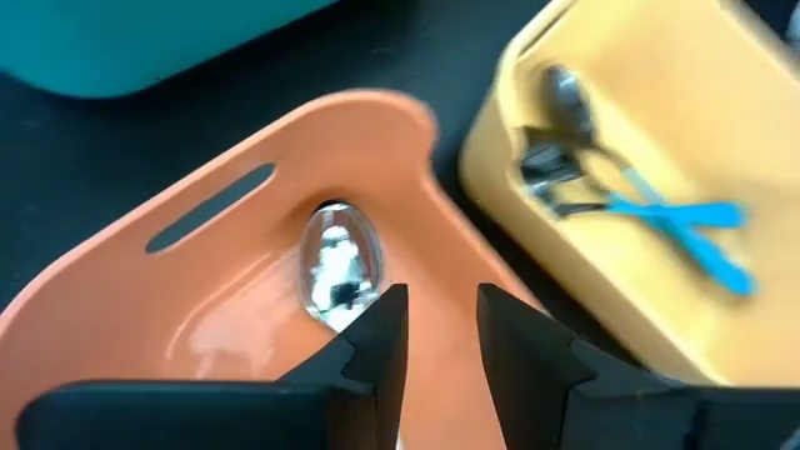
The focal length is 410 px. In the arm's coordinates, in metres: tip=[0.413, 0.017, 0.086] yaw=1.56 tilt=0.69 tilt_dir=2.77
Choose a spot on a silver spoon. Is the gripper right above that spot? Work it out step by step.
Silver spoon: pixel (338, 265)
Going straight down, the gripper lands at: (372, 321)
Error right in the image ≈ -0.020 m
Error up in the image ≈ 0.022 m
Image right, in the arm's axes = (cos(yaw), sin(yaw)) = (cos(1.56), sin(1.56)) = (0.011, 1.000)
Image up, in the arm's axes = (-sin(yaw), cos(yaw)) = (-1.000, 0.011)
Move = error right × image right + error up × image up = -0.020 × (0.011, 1.000) + 0.022 × (-1.000, 0.011) = (-0.022, -0.020) m
Goal = tip + move = (0.413, 0.017) + (-0.022, -0.020) = (0.391, -0.003) m
Length of the move = √((-0.022)² + (-0.020)²) = 0.030 m
Lined up (within 0.02 m)? 0.030 ≥ 0.02, so no
